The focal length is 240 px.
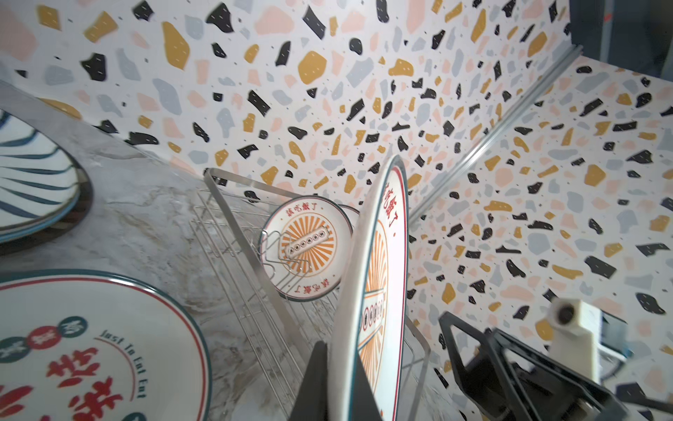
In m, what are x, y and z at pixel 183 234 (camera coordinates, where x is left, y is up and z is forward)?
(0.241, -0.019, 0.381)

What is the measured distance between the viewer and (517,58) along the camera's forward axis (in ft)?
2.348

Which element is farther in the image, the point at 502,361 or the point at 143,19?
the point at 143,19

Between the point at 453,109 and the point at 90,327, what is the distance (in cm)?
89.3

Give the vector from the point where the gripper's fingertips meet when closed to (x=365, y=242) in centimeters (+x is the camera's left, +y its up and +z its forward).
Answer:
(-1.2, 4.4, -1.1)

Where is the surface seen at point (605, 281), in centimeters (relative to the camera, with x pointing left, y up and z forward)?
(-69.1, -13.9, 59.4)

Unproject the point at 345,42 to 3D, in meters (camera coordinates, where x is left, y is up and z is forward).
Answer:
(-0.029, 0.367, 0.515)

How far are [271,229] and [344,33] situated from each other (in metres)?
0.420

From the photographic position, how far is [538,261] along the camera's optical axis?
68.6 cm

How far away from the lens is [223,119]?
0.511 metres

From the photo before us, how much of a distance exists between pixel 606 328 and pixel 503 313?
1.866 feet

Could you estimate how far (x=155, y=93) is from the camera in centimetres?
44.1

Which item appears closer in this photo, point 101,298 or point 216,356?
point 101,298

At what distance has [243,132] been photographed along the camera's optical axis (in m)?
0.542

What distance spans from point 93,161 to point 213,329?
30.5 centimetres

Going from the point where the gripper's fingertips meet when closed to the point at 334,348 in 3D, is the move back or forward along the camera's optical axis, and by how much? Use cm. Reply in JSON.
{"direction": "back", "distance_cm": 2.4}

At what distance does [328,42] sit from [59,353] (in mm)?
594

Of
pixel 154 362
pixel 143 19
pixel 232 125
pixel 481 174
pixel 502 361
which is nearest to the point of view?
pixel 502 361

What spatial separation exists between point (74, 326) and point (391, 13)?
698mm

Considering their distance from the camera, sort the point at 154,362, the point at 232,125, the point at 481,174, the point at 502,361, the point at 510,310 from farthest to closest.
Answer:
the point at 481,174 → the point at 510,310 → the point at 232,125 → the point at 154,362 → the point at 502,361

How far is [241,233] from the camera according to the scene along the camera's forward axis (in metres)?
0.290

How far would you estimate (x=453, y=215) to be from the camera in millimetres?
868

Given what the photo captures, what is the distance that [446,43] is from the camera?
23.74 inches

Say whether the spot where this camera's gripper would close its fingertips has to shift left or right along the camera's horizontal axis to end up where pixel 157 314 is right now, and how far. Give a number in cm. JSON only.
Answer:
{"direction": "left", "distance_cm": 18.2}

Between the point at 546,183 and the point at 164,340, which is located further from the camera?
the point at 546,183

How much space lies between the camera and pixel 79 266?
25.2 cm

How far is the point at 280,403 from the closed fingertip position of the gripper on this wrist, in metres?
0.242
